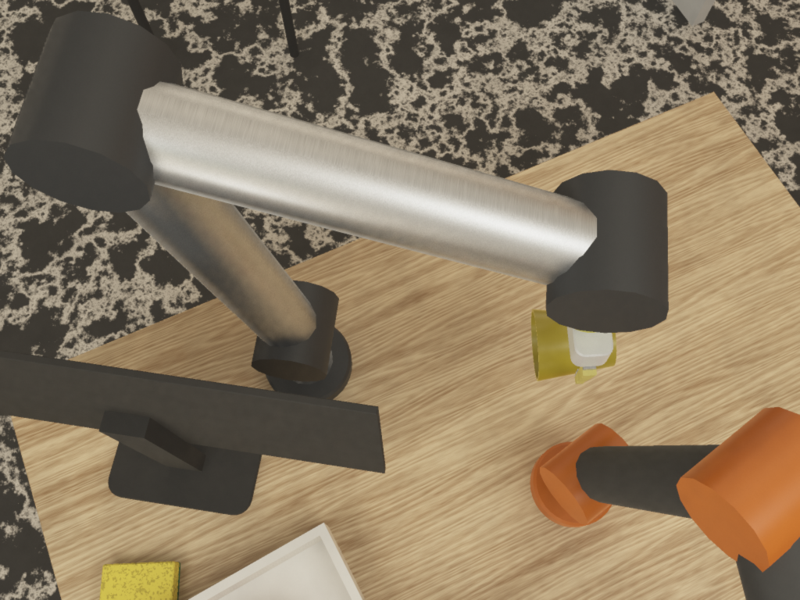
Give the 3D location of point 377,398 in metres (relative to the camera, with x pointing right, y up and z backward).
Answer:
(-0.035, -0.156, -1.166)

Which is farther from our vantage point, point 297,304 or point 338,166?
point 297,304

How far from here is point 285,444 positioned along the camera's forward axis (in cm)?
92.1

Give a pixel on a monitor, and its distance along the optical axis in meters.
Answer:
[190,417], 0.840 meters

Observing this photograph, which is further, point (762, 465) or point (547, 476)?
point (547, 476)

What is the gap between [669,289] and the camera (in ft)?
4.05

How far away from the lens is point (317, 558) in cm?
107.7

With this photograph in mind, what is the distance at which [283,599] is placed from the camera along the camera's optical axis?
105.7cm

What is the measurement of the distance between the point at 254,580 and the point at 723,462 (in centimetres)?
71.7

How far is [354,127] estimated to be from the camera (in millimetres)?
2106

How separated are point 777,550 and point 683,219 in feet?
2.64

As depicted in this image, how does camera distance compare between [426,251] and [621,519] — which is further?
[621,519]

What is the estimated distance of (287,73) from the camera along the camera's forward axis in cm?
217.5

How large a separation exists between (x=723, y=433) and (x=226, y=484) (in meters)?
0.77

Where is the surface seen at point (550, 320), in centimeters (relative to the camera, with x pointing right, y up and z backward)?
(18.4, -2.5, -90.5)

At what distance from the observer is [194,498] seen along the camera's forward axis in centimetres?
110.1

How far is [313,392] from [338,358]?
6.6cm

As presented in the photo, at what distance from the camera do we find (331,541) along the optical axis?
3.337 feet
